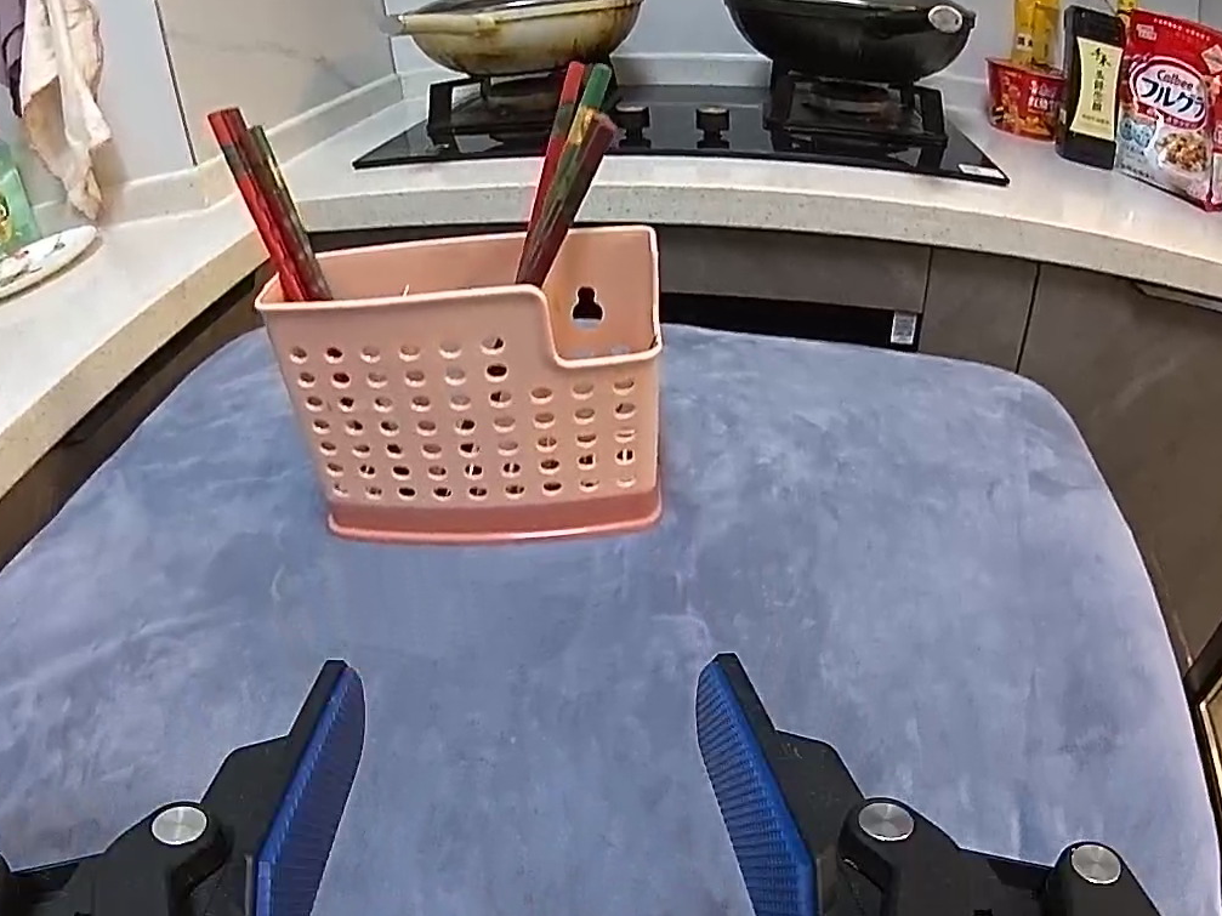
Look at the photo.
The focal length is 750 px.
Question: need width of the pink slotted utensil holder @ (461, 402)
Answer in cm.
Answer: 18.1

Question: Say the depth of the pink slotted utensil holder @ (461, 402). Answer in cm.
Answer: 35.3

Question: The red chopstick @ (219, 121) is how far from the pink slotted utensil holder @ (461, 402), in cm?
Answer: 19.4

